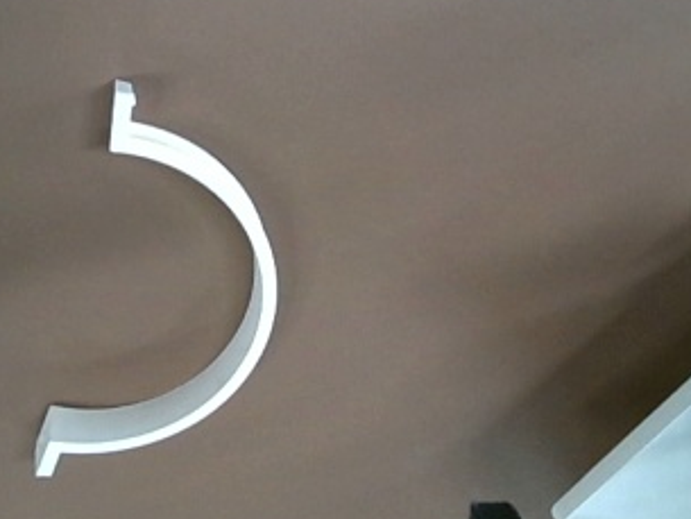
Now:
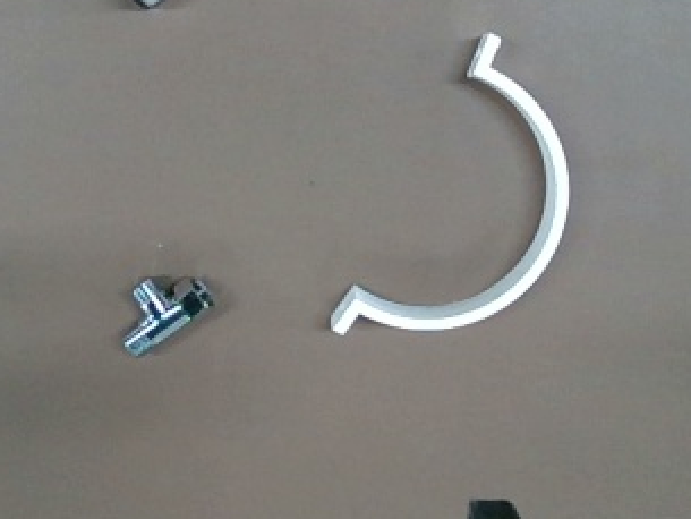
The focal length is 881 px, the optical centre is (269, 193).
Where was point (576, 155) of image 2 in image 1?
[272, 191]
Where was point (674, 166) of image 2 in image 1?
[395, 169]
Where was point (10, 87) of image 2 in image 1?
out of view
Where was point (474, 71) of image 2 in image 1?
[115, 139]
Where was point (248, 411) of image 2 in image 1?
out of view
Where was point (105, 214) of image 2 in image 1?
out of view
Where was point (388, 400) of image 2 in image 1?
[134, 500]
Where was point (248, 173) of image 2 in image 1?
out of view
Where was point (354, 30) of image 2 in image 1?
out of view
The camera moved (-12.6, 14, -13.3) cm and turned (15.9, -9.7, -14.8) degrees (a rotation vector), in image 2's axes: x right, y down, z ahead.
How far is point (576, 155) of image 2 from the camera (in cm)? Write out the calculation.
Same point in image 1: (272, 191)
Lens distortion: small
Corrected for the turn = (272, 191) rotated by (-15.9, 9.7, 14.8) degrees = (393, 462)
Shift in y = 462 − 155 = 307 px
Pixels from centre = 462 − 193 = 269 px
Depth = (focal length × move down − pixels from centre × move ahead) ÷ shift = (881 × 14 − 269 × (-13.3)) ÷ 307 = (12334 − (-3577.7)) ÷ 307 = 15911.7 ÷ 307 = 51.8 cm
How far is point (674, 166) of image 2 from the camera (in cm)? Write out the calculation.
Same point in image 1: (395, 169)
Lens distortion: small
Corrected for the turn = (395, 169) rotated by (-15.9, 9.7, 14.8) degrees = (529, 477)
Shift in y = 477 − 166 = 311 px
Pixels from centre = 477 − 193 = 284 px
Depth = (focal length × move down − pixels from centre × move ahead) ÷ shift = (881 × 14 − 284 × (-13.3)) ÷ 311 = (12334 − (-3777.2)) ÷ 311 = 16111.2 ÷ 311 = 51.8 cm
